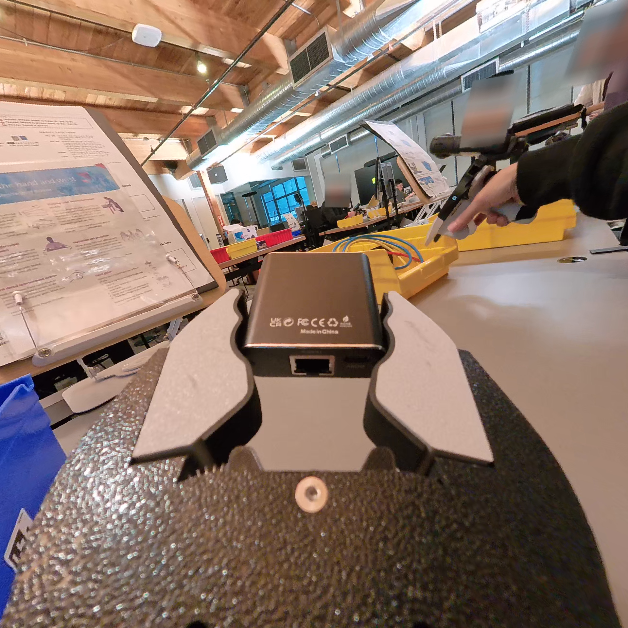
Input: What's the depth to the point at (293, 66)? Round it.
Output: Around 342 centimeters.
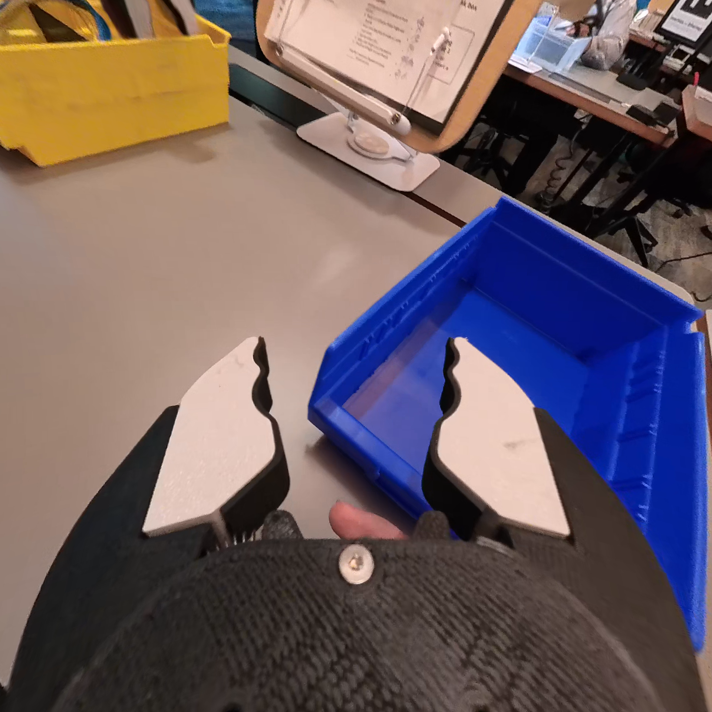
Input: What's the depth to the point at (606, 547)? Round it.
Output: Around 6 centimeters.
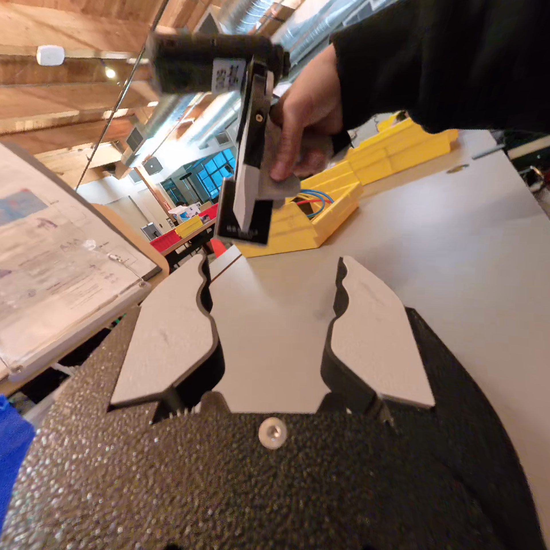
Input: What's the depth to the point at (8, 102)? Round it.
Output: Around 307 centimeters.
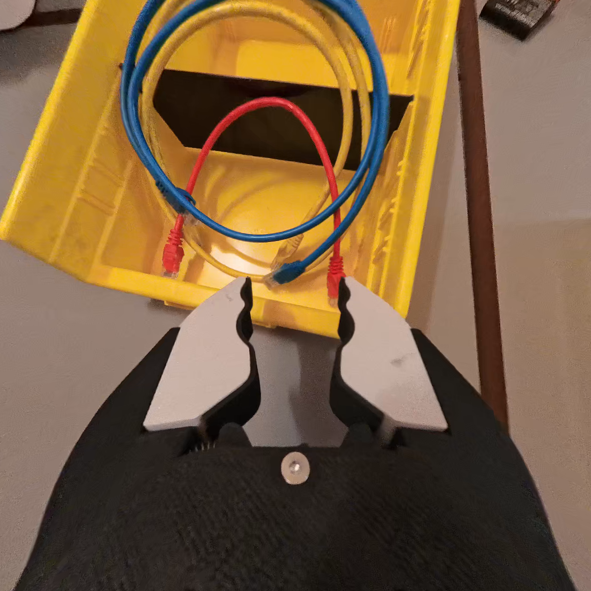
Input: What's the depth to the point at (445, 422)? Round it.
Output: Around 6 centimeters.
